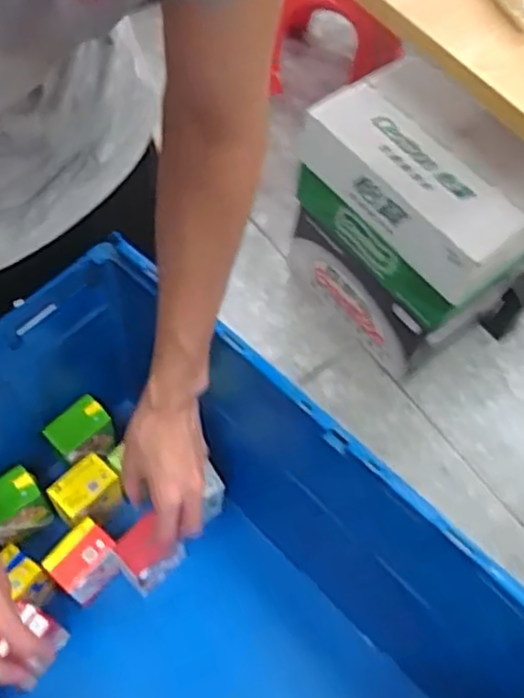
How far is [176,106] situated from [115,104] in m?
0.217

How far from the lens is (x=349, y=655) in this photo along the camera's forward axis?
2.629 feet

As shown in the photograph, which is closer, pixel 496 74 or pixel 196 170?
pixel 196 170

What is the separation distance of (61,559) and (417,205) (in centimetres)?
69.7

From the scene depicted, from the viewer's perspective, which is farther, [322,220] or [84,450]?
[322,220]

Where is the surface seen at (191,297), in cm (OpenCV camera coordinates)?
(-5.3, -3.9, 53.0)

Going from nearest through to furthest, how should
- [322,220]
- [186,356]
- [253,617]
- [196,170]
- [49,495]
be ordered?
1. [196,170]
2. [186,356]
3. [49,495]
4. [253,617]
5. [322,220]

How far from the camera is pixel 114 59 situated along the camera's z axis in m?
0.595

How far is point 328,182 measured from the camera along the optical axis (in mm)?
1186

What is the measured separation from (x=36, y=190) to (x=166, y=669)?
0.558 metres

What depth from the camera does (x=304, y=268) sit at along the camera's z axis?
1484 mm

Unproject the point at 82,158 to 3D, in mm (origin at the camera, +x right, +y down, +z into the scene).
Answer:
(-167, -178, 640)

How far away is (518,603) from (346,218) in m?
0.771

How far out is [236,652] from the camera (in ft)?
2.745

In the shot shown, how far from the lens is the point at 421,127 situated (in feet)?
3.679

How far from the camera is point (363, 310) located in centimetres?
136.6

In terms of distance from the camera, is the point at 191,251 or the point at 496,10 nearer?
the point at 191,251

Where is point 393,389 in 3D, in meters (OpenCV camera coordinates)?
(0.261, 0.079, 1.417)

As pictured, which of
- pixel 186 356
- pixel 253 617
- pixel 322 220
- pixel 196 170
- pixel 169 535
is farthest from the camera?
pixel 322 220

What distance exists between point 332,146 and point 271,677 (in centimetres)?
77.9

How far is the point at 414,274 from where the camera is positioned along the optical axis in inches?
45.46

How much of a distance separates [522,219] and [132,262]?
0.647m

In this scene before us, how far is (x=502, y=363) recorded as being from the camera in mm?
1445
